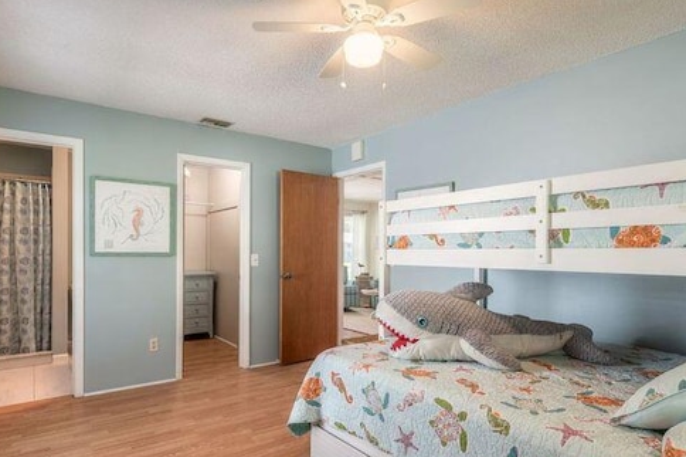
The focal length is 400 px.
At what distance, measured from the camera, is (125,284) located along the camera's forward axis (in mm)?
3306

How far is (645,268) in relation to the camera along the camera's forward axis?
1.48 m

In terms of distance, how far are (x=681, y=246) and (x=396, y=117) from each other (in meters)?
2.52

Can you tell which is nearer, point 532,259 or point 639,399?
point 639,399

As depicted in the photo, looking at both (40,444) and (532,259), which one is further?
(40,444)

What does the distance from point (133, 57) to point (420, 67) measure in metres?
1.72

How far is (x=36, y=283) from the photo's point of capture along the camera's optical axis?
159 inches

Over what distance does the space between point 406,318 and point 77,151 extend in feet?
9.56

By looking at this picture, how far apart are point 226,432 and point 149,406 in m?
0.81

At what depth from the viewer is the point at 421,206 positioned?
7.33 feet

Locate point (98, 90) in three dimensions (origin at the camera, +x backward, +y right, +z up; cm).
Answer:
(-294, -181, 101)

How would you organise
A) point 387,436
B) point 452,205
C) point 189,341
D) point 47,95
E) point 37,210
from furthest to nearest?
point 189,341
point 37,210
point 47,95
point 452,205
point 387,436

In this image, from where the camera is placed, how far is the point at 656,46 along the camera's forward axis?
2.39 m

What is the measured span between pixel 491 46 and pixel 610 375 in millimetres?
1827

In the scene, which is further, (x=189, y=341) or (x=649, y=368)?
(x=189, y=341)

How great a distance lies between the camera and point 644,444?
1.09m

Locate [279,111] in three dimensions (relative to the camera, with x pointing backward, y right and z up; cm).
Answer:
(-341, -54, 97)

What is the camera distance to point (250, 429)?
2.56 meters

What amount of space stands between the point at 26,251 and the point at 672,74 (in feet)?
17.8

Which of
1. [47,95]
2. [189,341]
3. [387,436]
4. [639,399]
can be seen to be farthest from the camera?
[189,341]

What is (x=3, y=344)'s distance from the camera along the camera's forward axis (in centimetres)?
384

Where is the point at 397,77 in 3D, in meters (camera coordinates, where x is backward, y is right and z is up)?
(-2.80, 0.36, 1.01)

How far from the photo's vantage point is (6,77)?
2722mm
